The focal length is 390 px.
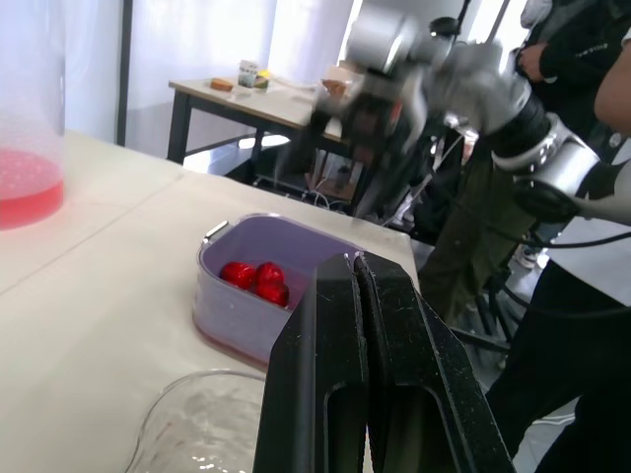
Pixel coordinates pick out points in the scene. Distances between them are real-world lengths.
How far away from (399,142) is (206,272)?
0.175 meters

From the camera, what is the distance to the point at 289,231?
0.410m

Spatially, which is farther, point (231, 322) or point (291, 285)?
point (291, 285)

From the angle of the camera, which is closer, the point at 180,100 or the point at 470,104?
the point at 470,104

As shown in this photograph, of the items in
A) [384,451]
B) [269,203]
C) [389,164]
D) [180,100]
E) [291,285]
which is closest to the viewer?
[384,451]

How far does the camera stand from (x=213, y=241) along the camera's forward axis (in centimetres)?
33.6

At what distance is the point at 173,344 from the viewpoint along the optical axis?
0.321 m

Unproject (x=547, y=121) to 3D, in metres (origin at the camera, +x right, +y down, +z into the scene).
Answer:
(0.210, -0.104, 0.348)

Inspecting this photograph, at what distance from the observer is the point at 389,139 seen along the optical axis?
0.288 m

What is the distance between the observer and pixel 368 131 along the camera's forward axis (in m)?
0.290

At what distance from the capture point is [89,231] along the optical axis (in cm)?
43.8

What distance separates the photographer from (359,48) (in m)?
0.264

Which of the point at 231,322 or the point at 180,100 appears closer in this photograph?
the point at 231,322

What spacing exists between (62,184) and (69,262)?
14.3cm

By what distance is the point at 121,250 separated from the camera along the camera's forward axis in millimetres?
419

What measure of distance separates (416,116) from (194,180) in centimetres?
44.9

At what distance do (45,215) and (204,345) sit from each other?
26.8 cm

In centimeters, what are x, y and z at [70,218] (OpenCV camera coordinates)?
(-28.7, -2.1, 45.0)

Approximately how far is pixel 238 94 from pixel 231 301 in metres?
1.219

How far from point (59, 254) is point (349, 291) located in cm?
41.4

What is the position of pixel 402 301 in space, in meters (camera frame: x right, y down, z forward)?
(0.015, 0.012, 0.070)

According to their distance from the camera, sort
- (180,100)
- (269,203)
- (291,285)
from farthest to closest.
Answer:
(180,100)
(269,203)
(291,285)

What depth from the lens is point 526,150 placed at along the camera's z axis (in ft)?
1.165
